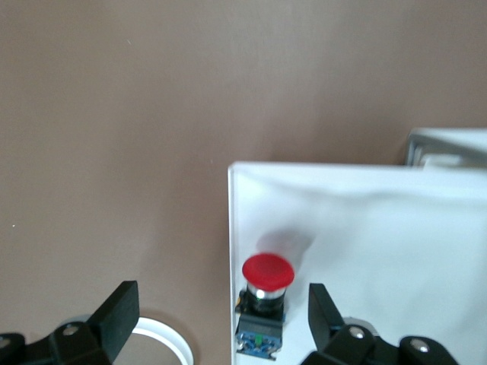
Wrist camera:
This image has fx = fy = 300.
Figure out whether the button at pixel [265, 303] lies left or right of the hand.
right

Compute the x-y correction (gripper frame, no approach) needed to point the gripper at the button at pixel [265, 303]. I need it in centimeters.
Move the gripper 2.5 cm right and 2.9 cm down.

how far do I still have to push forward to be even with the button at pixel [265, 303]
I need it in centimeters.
About 3.9 cm along the axis.

